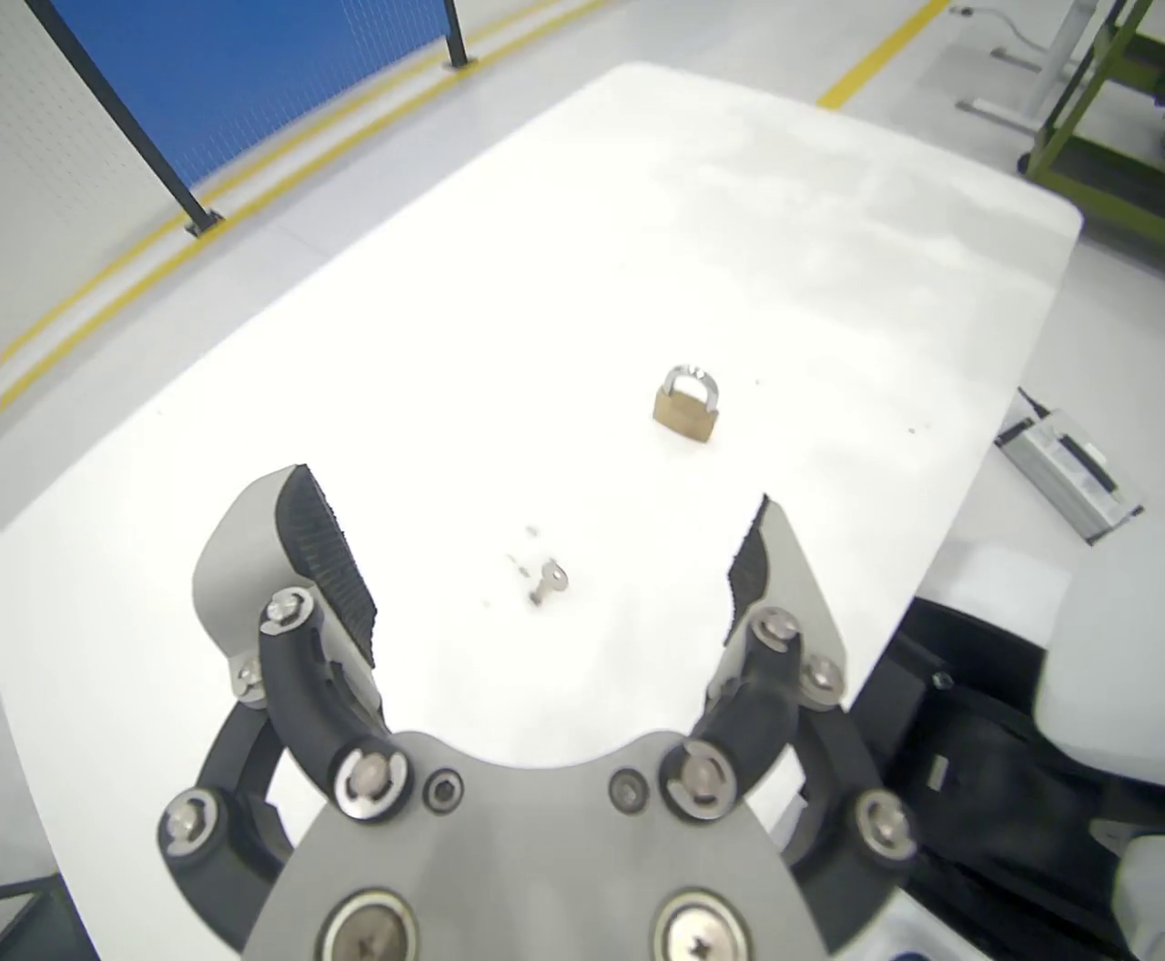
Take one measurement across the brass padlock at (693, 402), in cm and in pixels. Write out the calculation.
Real size ≈ 4.4 cm
Edges: (657, 390), (717, 411)
Size in pixels = √((717 - 657)² + (411 - 390)²) = 64 px
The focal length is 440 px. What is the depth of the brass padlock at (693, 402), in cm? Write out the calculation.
Depth = focal length × real size / size in pixels = 440 × 4.4 / 64 = 30.3 cm
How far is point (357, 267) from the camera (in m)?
0.45
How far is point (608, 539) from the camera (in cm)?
29.4
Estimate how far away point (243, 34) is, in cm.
137.4
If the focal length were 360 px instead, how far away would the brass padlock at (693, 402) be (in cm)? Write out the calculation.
Depth = focal length × real size / size in pixels = 360 × 4.4 / 64 = 24.8 cm
